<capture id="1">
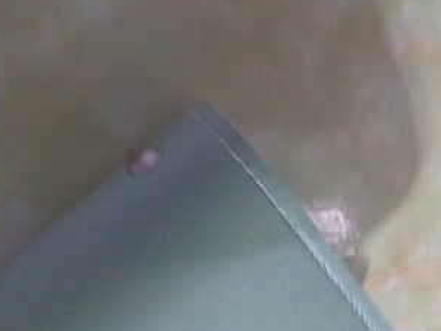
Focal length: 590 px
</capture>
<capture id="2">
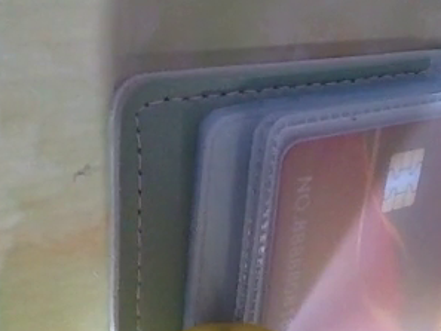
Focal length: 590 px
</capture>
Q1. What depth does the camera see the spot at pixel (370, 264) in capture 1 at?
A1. About 14.6cm.

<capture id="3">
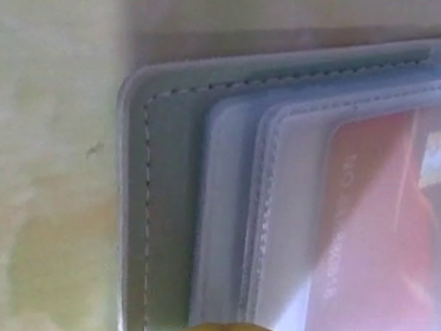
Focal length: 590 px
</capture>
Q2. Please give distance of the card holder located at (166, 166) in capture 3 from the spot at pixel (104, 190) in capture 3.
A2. About 0.9cm.

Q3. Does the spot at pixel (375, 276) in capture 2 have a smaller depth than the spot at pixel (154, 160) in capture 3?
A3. No.

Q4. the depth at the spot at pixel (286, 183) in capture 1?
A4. About 13.0cm.

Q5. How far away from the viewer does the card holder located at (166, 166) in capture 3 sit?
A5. About 8.3cm.

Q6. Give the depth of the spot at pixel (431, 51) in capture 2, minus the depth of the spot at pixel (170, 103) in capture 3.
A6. 2.4cm.

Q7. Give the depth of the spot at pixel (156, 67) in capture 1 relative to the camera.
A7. About 11.1cm.

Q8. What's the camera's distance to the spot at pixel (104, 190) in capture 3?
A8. About 8.3cm.

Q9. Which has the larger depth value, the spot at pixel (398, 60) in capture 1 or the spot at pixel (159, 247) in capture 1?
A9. The spot at pixel (398, 60) in capture 1.

